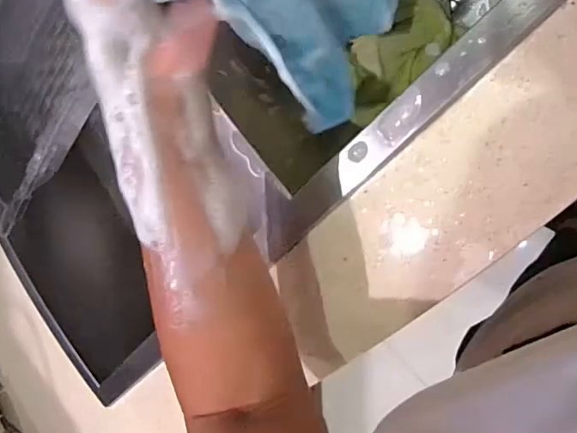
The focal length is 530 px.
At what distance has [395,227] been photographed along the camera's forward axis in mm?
354

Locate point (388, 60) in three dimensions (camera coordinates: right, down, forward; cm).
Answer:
(9.0, -14.2, 46.4)

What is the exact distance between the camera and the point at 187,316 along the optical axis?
29.7 centimetres

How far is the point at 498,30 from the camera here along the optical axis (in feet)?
0.932

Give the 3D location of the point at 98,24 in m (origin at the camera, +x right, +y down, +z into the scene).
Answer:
(-0.095, -0.088, 0.233)

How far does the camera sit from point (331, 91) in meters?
0.348

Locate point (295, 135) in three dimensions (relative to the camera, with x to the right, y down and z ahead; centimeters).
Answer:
(0.7, -8.0, 52.6)

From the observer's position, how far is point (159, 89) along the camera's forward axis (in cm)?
26.0

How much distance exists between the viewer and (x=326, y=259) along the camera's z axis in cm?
38.6

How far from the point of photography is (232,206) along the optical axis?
0.978 feet

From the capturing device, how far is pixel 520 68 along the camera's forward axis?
0.932 feet

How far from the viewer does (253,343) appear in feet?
0.995
